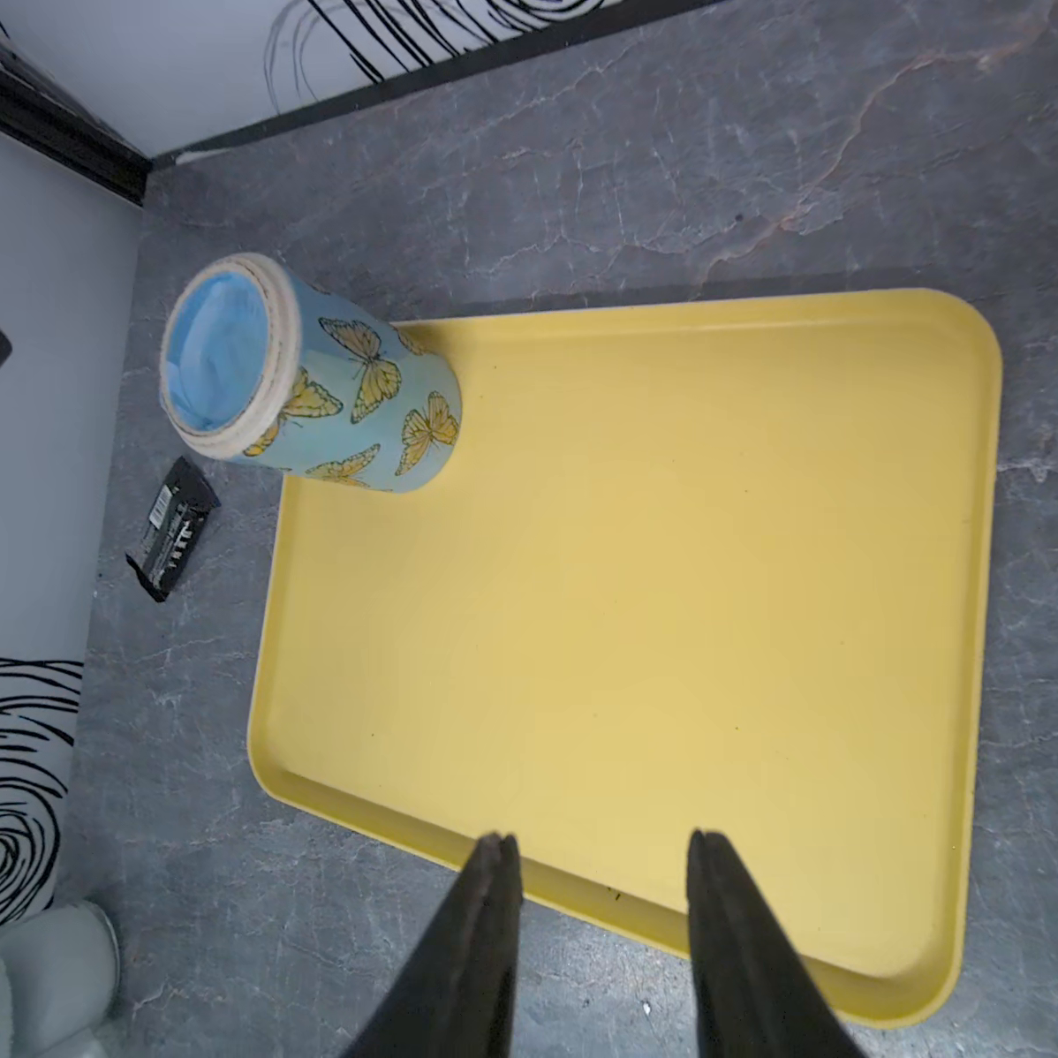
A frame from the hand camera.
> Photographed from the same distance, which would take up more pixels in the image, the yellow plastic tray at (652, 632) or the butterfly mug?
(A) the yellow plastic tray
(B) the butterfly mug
(A)
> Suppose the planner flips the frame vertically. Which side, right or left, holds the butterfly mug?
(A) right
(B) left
(B)
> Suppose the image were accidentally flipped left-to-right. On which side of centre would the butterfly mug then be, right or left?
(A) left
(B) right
(B)
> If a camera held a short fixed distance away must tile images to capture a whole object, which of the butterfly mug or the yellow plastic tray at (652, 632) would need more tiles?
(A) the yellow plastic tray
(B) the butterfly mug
(A)
